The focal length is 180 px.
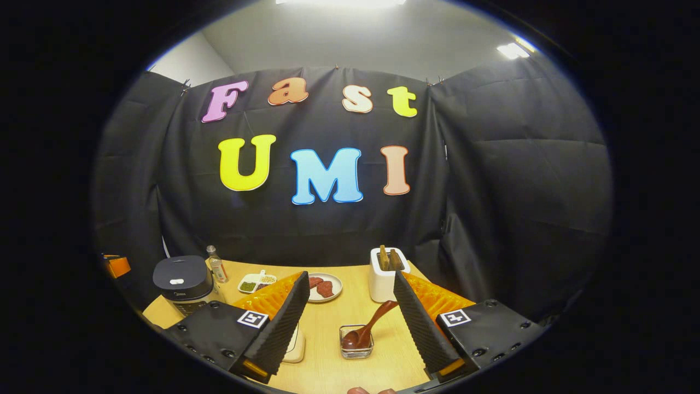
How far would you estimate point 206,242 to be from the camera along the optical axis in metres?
0.719

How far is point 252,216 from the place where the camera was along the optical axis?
2.564 ft

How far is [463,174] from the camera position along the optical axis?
0.839 metres

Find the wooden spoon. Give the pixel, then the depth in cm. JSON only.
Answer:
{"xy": [367, 327], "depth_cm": 28.9}

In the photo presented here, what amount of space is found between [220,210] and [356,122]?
0.910 meters

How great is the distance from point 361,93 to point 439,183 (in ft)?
2.538

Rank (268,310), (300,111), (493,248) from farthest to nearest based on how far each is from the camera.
(300,111)
(493,248)
(268,310)

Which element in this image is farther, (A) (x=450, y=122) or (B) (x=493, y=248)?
(A) (x=450, y=122)

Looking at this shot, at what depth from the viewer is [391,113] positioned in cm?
91.4

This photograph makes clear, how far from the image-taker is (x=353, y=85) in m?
0.849

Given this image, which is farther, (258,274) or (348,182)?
(348,182)

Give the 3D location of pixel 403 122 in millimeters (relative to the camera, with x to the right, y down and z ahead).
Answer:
(320, -544, 934)

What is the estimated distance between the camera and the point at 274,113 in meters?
0.757

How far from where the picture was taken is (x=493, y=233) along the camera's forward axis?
2.090ft

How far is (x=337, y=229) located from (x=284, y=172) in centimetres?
41.7

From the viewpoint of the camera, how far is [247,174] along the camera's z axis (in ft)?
2.471

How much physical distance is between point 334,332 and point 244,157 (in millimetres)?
921

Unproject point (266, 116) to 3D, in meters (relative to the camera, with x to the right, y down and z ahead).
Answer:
(-0.449, -0.510, 0.747)
